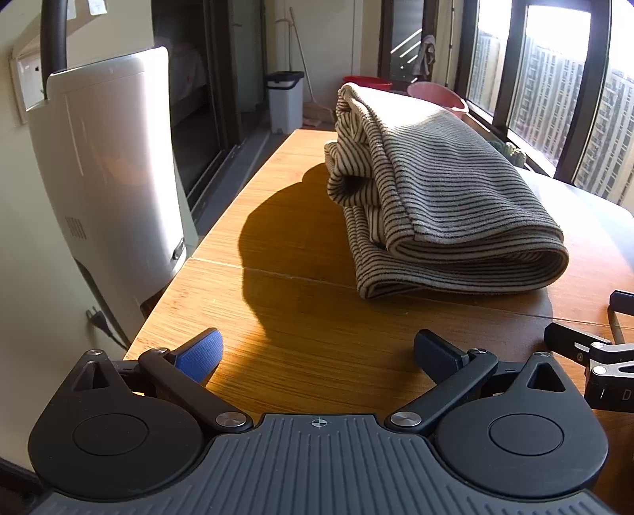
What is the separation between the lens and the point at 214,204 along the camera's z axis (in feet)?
3.95

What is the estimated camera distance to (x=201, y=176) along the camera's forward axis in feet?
4.19

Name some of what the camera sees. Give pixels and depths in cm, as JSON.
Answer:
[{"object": "striped garment", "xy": [440, 198], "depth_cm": 17.1}]

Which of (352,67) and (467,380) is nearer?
(467,380)

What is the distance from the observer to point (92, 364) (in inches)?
2.78

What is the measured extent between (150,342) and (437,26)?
2.53 metres

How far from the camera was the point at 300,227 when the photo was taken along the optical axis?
0.23 meters

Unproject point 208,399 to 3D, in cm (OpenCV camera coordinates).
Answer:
(-2.9, 3.6, 6.9)

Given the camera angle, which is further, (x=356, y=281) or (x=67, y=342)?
(x=67, y=342)

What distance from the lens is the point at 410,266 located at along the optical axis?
16.7 centimetres

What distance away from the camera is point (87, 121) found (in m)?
0.15

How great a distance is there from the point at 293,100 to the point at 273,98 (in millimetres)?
128

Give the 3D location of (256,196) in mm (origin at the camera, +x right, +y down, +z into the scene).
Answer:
(-54, -59, 261)

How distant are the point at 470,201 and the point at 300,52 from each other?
2.09 m

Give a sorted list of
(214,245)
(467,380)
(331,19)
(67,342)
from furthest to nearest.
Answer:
(331,19) → (67,342) → (214,245) → (467,380)

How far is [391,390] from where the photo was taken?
13.5cm

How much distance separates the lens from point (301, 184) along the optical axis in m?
0.27

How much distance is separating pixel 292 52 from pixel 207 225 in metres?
1.44
